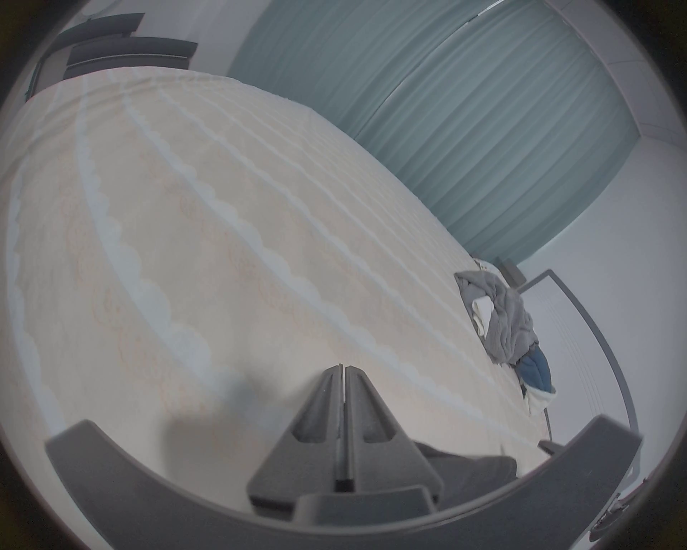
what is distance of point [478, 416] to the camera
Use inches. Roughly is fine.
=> 7
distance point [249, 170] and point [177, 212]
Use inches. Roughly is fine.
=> 4
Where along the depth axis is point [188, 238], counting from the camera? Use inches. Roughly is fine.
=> 4
